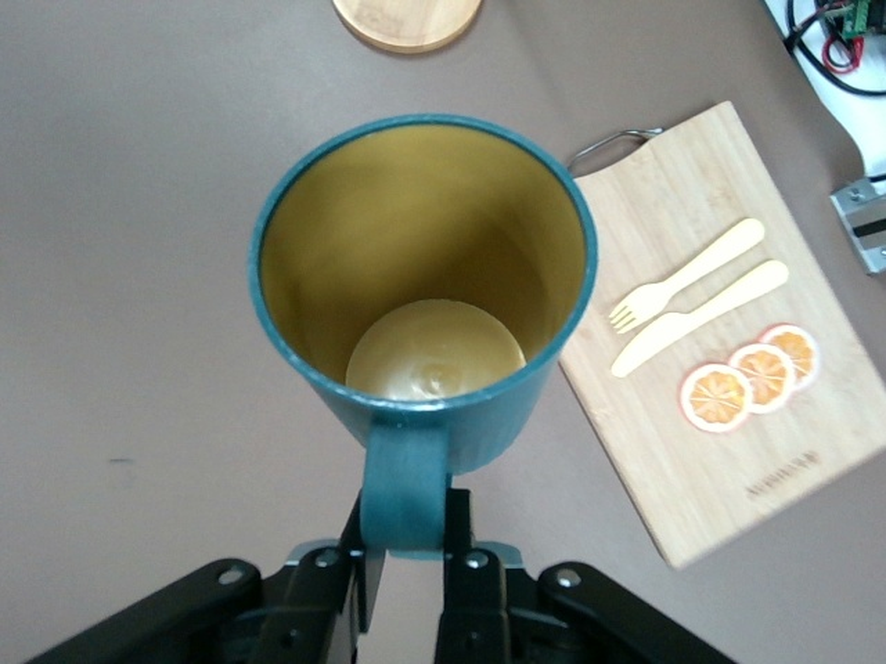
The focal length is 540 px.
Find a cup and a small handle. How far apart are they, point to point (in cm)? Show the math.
Cup: pixel (440, 213), depth ≈ 16.6 cm
Small handle: pixel (749, 231), depth ≈ 45.7 cm
Gap across the image ≈ 26.6 cm
Depth gap = 45.7 - 16.6 = 29.1 cm
Distance = √(gap across the image² + depth gap²) = √(26.6² + 29.1²) = 39.4 cm
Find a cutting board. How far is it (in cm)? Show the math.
Position in the image: (699, 487)
Edge pixels: (608, 167), (790, 502)
Apparent size = √((790 - 608)² + (502 - 167)²) = 381 px
True size ≈ 32.9 cm
Depth = focal length × true size / apparent size = 540 × 32.9 / 381 = 46.6 cm
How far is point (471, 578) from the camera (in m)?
0.111
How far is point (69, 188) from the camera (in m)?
0.443
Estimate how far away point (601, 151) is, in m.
0.472
